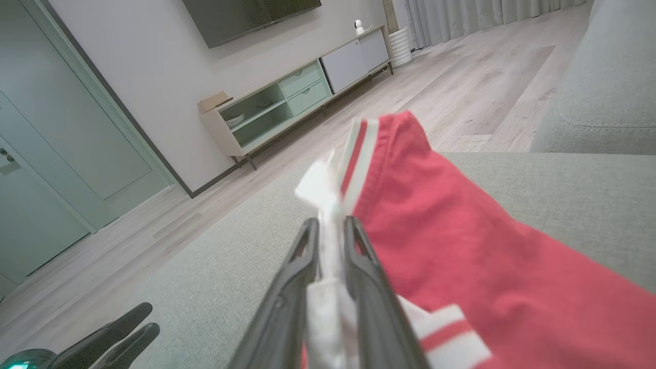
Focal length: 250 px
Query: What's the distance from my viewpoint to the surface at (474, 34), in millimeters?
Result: 2801 millimeters from the camera.
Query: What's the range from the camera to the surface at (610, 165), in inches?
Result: The camera is 8.1 inches from the surface at (610, 165).
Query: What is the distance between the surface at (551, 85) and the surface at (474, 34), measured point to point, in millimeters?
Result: The distance is about 2256 millimeters.
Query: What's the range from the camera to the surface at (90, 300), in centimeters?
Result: 132.0 centimeters, roughly.
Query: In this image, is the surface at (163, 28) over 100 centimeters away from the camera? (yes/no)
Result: yes
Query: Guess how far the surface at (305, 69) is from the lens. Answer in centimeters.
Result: Around 204.4 centimeters.
